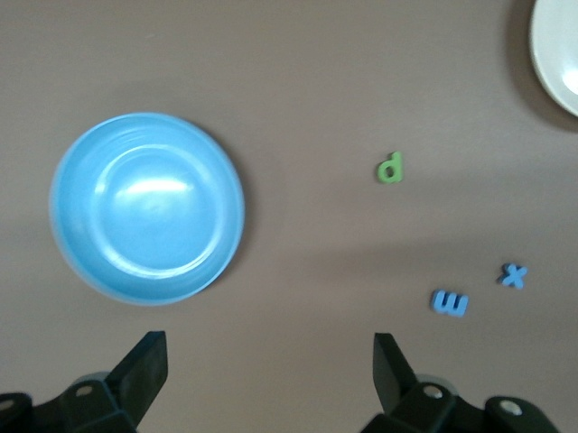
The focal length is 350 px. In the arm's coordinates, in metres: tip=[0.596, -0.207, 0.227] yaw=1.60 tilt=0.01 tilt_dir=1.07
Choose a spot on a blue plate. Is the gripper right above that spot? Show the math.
Blue plate: pixel (147, 207)
Going straight down, the gripper lands at: (281, 257)
Error right in the picture: about -0.145 m
Error up in the picture: about 0.060 m
Picture right, in the arm's axes = (cos(yaw), sin(yaw)) = (cos(1.60), sin(1.60)) = (-0.029, 1.000)
Picture up, in the arm's axes = (-sin(yaw), cos(yaw)) = (-1.000, -0.029)
Move = error right * picture right + error up * picture up = -0.145 * (-0.029, 1.000) + 0.060 * (-1.000, -0.029) = (-0.056, -0.147) m
Goal = tip + move = (0.596, -0.207) + (-0.056, -0.147) = (0.540, -0.354) m
Distance to move = sqrt((-0.056)^2 + (-0.147)^2) = 0.157 m
Lined up (within 0.02 m)? 0.157 >= 0.02, so no
